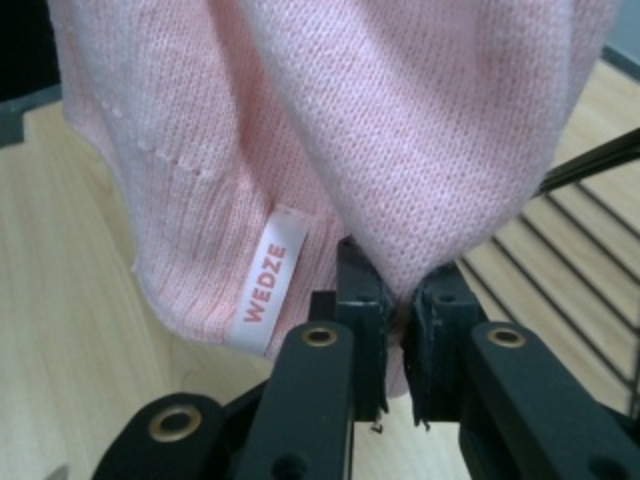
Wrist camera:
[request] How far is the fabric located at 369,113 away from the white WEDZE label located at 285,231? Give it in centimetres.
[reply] 4.8 cm
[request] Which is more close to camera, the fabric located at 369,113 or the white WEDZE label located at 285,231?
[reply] The fabric
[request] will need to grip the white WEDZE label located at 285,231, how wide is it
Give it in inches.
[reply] 0.5 in
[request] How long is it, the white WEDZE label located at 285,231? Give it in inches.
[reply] 1.7 in
